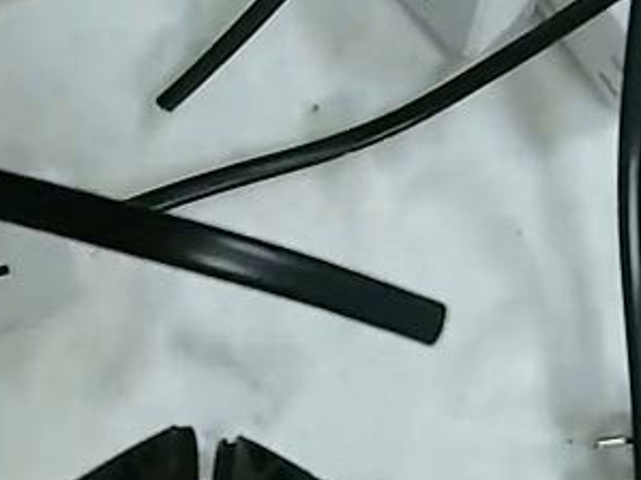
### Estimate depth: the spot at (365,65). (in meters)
0.231 meters

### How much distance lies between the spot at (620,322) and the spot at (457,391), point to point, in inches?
1.6 inches

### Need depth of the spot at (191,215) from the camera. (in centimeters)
22.0 centimeters

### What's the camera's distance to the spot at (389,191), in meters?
0.225 meters

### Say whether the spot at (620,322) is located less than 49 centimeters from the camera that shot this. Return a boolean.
true

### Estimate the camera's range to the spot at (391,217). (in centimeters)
22.4 centimeters

